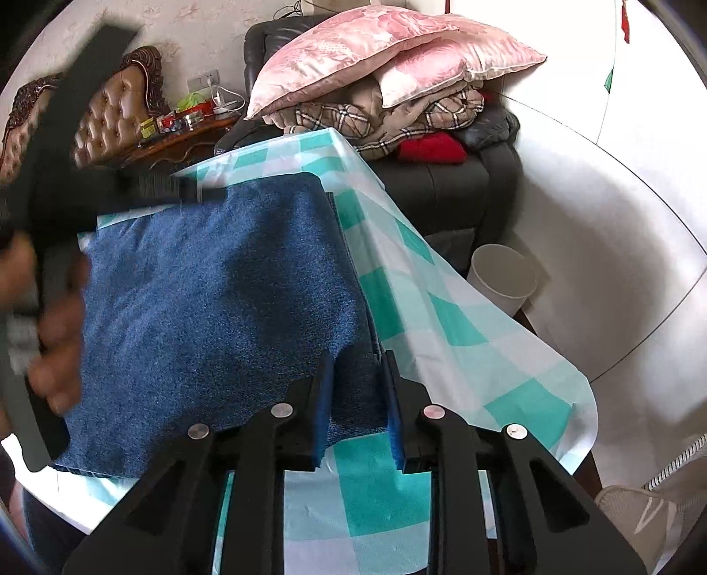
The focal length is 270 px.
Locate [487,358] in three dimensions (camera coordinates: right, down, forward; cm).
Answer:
(10.6, 5.3, 19.9)

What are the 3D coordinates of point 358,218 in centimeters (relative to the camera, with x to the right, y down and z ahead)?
(0.2, -6.7, 23.9)

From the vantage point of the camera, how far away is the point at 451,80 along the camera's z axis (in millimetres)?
512

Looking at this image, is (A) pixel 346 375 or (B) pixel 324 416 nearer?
(B) pixel 324 416

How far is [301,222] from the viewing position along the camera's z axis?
18.7 centimetres

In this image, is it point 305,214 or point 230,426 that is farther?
point 305,214

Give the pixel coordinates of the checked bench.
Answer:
[446, 319]

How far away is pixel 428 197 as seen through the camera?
67.2 centimetres

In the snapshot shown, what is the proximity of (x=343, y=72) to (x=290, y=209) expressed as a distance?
54.3cm

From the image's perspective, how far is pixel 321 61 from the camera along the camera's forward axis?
465mm

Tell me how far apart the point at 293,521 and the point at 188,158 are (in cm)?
121.2

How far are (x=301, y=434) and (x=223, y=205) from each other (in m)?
0.20

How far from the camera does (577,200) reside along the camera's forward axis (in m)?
0.53

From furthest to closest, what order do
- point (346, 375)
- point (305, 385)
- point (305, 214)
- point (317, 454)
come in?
point (305, 214) → point (346, 375) → point (305, 385) → point (317, 454)

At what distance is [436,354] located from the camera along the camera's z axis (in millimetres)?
158

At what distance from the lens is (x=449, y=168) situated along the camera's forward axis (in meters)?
0.65

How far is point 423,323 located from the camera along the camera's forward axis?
0.577 feet

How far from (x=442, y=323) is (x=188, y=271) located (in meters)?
0.21

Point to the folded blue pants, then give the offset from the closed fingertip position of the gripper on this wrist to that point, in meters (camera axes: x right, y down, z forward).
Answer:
(212, 301), offset (-0.091, -0.031, 0.025)
